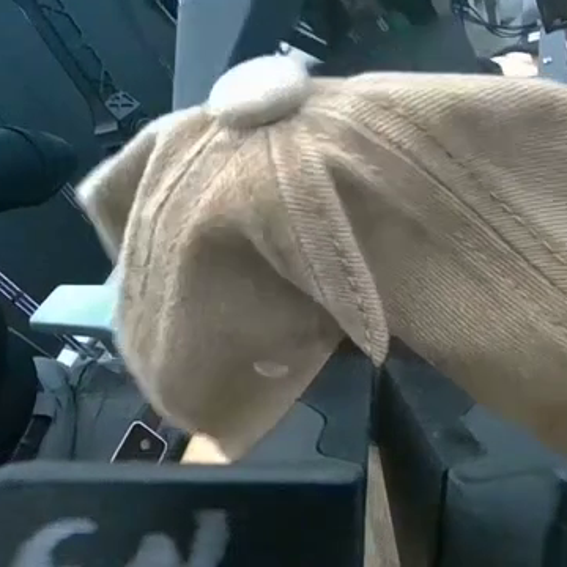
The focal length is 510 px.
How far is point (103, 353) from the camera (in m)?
0.916
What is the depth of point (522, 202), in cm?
10.2
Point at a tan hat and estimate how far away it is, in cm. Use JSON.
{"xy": [500, 219], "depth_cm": 10.2}
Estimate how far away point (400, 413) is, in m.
0.080
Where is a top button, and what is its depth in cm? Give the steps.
Position in the image: (260, 92)
Opposite edges: (207, 108), (308, 75)
Size in pixels = √((308 - 207)² + (108 - 75)²) = 106 px
Physical size ≈ 2.2 cm
Distance from the camera = focal length × physical size / size in pixels = 510 × 2.2 / 106 = 10.6 cm
